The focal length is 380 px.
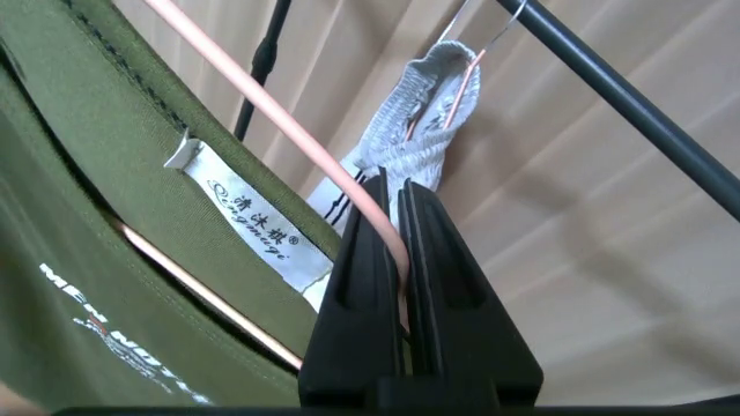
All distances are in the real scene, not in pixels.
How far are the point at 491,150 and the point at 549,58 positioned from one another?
0.590 ft

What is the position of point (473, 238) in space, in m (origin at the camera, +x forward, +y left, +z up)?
(0.798, -0.226, -0.058)

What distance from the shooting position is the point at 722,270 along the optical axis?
0.55m

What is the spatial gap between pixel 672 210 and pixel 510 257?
0.28 m

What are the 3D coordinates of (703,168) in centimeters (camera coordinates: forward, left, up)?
(30.0, -27.5, 3.6)

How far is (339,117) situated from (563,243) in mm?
550

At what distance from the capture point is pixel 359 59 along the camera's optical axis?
0.78m

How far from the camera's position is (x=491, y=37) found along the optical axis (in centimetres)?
59.6

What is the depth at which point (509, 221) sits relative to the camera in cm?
72.7

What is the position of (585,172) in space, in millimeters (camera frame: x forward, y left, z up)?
(604, -356, 63)

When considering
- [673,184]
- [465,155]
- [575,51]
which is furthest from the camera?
[465,155]

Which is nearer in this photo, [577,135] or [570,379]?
[577,135]

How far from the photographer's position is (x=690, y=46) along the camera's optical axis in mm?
464

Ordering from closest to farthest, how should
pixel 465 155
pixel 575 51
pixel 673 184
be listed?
1. pixel 575 51
2. pixel 673 184
3. pixel 465 155

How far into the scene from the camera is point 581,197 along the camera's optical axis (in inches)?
24.68

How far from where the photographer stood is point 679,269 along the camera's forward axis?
58.4cm

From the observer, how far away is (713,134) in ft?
1.60

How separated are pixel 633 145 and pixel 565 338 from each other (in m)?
0.42

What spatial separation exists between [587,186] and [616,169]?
0.05 meters

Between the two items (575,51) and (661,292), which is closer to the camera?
(575,51)

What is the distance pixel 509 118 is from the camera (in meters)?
0.64

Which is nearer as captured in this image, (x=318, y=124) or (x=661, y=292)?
(x=661, y=292)

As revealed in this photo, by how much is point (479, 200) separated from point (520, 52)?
0.927 feet
